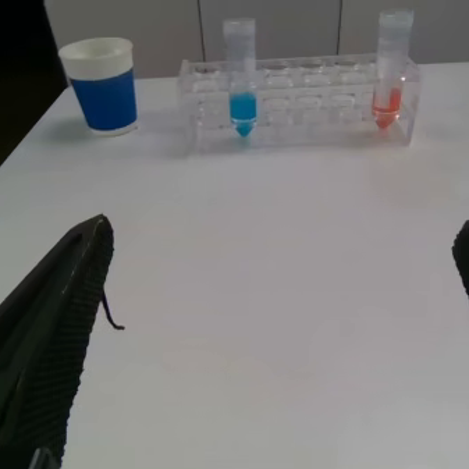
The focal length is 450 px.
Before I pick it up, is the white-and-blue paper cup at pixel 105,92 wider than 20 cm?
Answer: No
